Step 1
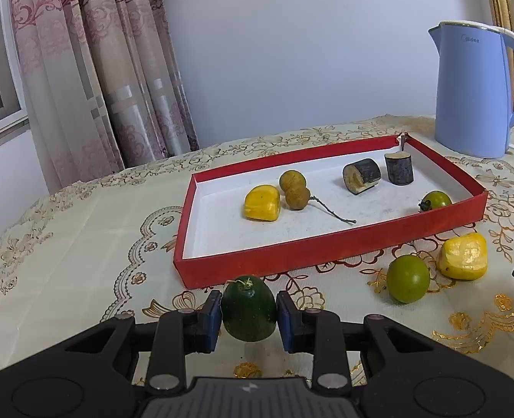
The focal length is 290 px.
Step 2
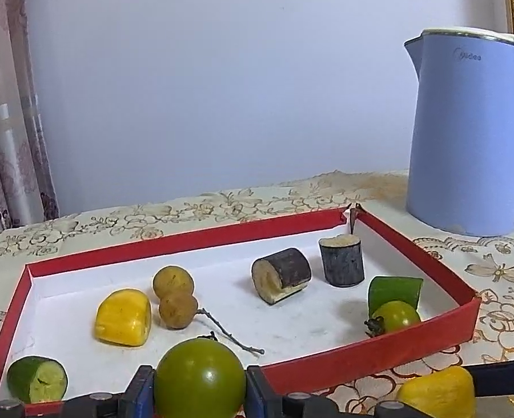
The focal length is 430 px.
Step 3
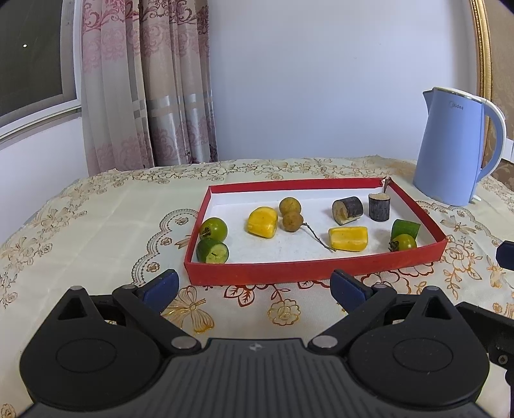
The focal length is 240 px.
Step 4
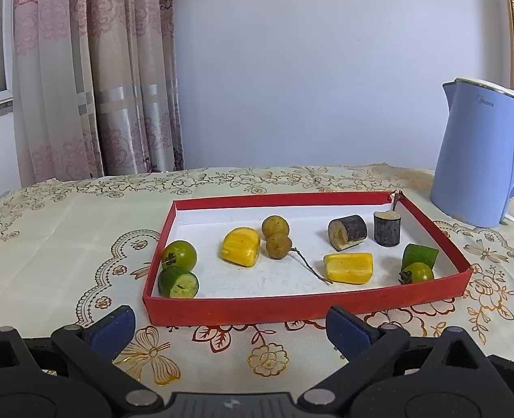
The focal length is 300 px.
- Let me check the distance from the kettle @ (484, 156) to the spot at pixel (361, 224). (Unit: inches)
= 10.4
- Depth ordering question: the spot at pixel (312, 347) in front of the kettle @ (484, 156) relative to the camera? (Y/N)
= Y
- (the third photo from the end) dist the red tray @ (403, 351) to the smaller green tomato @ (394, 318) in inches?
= 0.8
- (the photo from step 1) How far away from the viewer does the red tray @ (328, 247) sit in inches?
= 9.0
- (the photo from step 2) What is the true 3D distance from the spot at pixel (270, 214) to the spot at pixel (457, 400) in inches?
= 13.5
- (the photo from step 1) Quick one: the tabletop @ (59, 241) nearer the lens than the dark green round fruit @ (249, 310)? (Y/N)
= N
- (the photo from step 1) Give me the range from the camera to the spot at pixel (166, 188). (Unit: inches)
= 17.2
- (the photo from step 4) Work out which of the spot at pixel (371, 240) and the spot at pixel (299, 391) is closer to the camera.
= spot at pixel (299, 391)
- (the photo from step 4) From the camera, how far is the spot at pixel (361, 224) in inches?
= 13.1
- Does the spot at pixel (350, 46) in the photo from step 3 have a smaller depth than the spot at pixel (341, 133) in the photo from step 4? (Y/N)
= Y
